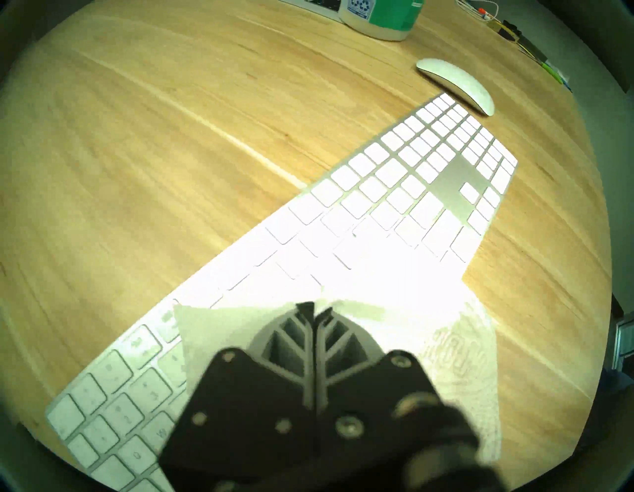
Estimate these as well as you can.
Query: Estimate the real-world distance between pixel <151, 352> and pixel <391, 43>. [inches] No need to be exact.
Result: That's roughly 16 inches.
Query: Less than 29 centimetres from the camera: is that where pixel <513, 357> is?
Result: yes
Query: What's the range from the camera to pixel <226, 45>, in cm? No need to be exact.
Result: Somewhere near 22 centimetres.
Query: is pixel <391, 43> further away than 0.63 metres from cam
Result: no
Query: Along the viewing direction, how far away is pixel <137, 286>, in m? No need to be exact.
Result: Depth: 0.12 metres.
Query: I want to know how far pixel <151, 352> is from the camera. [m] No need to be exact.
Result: Somewhere near 0.10 metres.
